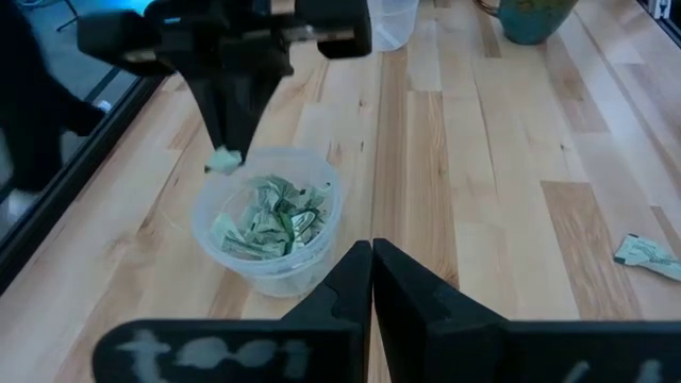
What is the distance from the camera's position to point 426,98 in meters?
0.433

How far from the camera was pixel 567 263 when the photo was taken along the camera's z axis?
0.931ft

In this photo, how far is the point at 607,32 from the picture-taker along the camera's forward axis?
1.642 feet

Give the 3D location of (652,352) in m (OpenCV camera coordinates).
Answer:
(0.033, 0.017, 0.036)

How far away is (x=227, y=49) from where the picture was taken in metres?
0.208

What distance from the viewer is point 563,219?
310 millimetres

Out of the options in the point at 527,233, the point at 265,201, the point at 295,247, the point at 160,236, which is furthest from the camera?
the point at 160,236

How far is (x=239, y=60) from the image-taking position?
20.8 centimetres

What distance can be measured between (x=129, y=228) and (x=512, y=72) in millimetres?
492

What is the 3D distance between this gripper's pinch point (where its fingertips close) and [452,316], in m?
0.051

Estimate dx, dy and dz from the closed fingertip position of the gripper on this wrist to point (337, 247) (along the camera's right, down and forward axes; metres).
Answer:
(-0.015, 0.027, 0.199)

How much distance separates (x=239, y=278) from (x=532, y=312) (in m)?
0.237

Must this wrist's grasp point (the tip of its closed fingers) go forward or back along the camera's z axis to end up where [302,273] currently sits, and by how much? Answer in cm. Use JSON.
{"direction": "forward", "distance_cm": 14.0}

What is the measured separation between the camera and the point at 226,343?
3.5cm

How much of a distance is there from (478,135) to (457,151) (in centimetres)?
3.7

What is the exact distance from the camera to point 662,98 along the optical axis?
40.2 cm

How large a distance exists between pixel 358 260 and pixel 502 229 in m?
0.262

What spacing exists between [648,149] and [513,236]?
19.4 cm

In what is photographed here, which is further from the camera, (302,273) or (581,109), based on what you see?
(581,109)

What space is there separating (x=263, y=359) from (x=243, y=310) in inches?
10.45

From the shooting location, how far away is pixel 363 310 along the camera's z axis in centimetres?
6.2

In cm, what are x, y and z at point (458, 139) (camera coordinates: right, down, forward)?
(12.8, -6.2, 38.4)

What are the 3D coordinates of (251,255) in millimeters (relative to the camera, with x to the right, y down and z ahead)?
(-61, 40, 230)

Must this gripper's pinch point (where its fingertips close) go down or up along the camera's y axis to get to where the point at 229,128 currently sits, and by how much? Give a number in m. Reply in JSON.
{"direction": "up", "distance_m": 0.062}

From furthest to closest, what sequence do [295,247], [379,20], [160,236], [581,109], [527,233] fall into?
[379,20], [581,109], [160,236], [527,233], [295,247]

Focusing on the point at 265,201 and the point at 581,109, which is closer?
the point at 265,201
